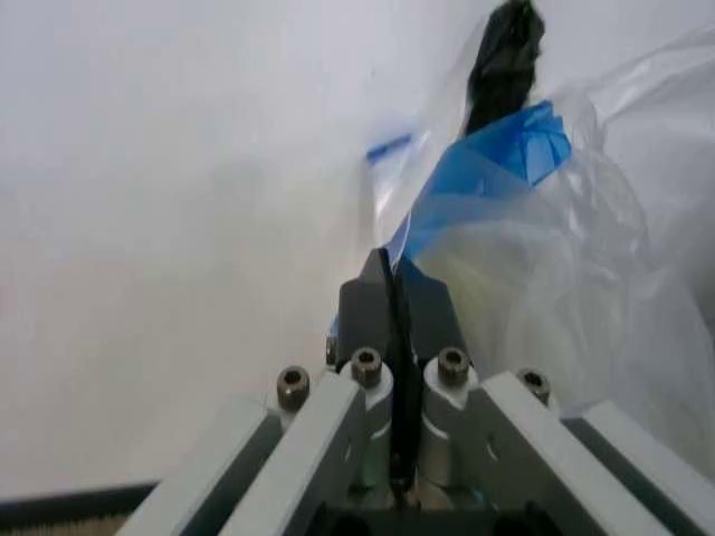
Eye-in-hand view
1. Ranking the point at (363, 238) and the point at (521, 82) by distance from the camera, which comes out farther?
The point at (363, 238)
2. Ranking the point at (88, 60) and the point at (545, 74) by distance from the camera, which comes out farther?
The point at (545, 74)
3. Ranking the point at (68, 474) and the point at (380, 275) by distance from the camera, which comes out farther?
The point at (68, 474)
